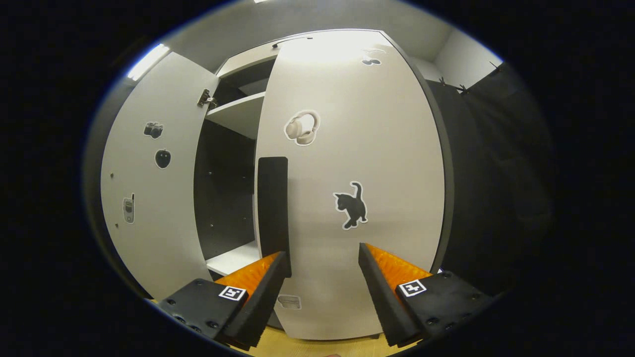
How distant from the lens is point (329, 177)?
0.185 metres

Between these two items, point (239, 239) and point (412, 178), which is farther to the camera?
point (239, 239)

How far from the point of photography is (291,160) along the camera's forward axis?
193mm

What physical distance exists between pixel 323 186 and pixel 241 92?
1.756ft

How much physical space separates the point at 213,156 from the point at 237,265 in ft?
1.190

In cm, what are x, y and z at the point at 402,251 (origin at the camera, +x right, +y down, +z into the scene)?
(10.7, 10.0, 16.4)

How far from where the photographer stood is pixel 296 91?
0.200 metres

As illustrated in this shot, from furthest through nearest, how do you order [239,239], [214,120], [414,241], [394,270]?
1. [239,239]
2. [214,120]
3. [414,241]
4. [394,270]

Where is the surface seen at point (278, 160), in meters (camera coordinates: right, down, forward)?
(-0.042, -0.026, 0.165)

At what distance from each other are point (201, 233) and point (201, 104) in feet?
1.324

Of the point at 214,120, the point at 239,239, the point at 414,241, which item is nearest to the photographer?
the point at 414,241

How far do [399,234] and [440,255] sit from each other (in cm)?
8.7

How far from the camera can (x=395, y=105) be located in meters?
0.178

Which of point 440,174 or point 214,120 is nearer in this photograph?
point 440,174

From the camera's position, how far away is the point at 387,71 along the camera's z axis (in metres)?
0.183

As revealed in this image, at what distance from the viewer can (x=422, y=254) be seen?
15.8 cm

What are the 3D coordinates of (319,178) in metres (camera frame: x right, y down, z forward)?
(0.002, -0.005, 0.186)

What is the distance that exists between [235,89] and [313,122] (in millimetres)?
451

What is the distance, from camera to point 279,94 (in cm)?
20.4

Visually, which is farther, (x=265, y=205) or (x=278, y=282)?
(x=265, y=205)

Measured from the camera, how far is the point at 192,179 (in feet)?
1.030

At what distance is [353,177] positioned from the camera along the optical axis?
0.181 m

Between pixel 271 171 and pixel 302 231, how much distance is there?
0.089 metres
